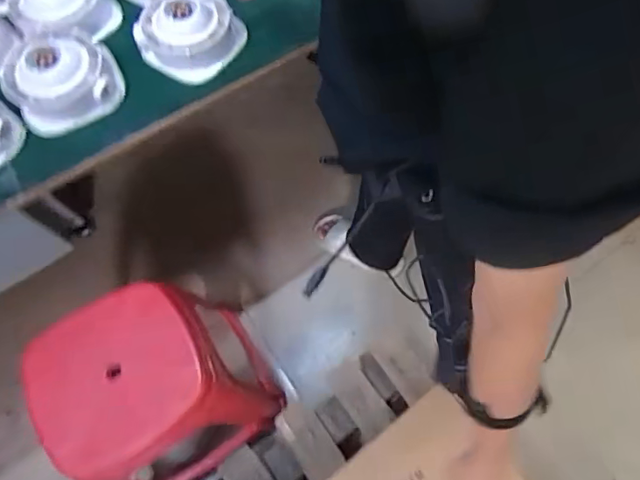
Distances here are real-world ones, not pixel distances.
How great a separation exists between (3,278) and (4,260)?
0.127 feet

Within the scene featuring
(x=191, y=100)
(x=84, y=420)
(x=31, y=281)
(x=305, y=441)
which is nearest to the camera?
(x=191, y=100)

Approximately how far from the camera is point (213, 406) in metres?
0.934

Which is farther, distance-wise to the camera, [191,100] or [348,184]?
[348,184]

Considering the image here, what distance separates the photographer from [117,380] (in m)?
0.895

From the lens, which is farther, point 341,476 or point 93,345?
point 341,476

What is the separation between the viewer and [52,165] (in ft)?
2.410

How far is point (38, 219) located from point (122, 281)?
242mm

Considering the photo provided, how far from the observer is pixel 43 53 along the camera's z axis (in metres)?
0.707

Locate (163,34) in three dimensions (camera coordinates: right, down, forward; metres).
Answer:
(-0.218, -0.296, 0.726)

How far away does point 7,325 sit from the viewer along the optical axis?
1295 millimetres

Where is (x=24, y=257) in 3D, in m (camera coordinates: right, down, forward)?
(-0.636, 0.031, 1.211)

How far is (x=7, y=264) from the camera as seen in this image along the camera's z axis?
3.781 feet

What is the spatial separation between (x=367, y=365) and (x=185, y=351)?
1.607 feet

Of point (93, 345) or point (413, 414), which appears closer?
point (93, 345)

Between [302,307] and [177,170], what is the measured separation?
571 millimetres

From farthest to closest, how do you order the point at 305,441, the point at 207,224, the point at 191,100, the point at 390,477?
the point at 207,224, the point at 305,441, the point at 390,477, the point at 191,100

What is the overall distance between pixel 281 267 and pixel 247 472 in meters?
0.527

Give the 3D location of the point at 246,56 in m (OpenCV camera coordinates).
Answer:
(-0.113, -0.293, 0.788)

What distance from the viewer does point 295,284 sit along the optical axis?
143.5cm

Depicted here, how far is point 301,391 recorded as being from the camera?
4.121ft

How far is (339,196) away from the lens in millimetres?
1520

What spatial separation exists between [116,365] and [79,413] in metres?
0.083
